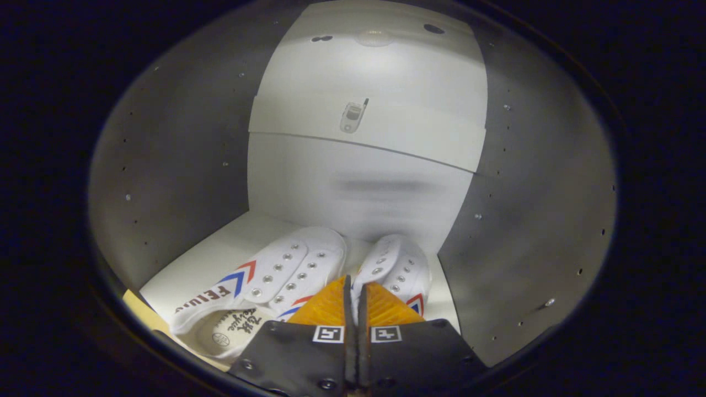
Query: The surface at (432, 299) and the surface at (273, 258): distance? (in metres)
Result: 0.184 m
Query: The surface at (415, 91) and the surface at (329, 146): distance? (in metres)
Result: 0.144 m
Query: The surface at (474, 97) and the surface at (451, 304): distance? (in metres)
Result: 0.308 m
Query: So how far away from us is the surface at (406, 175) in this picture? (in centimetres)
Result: 22.4 cm
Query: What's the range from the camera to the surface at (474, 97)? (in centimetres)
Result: 16.4 cm
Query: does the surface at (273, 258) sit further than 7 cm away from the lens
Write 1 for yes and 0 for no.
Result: 1
